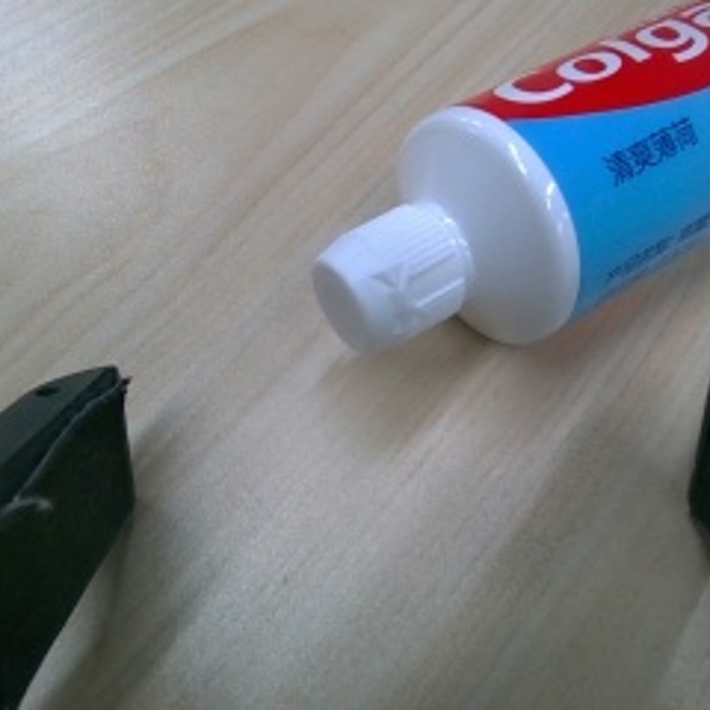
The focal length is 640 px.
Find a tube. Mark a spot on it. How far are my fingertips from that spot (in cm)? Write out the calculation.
Where the fingertips would meet: pixel (404, 398), depth ≈ 11.4 cm
Tube: pixel (578, 176), depth ≈ 8.7 cm
Ahead = object depth - fingertip depth = 8.7 - 11.4 = -2.7 cm
Right of the fingertips ≈ 2.1 cm
Down from the fingertips ≈ -3.2 cm
Straight-line distance = √(ahead² + right² + down²) = √((-2.7)² + 2.1² + (-3.2)²) = 4.7 cm
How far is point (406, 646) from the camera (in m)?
0.10
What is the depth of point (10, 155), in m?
0.14
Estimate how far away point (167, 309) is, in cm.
12.1
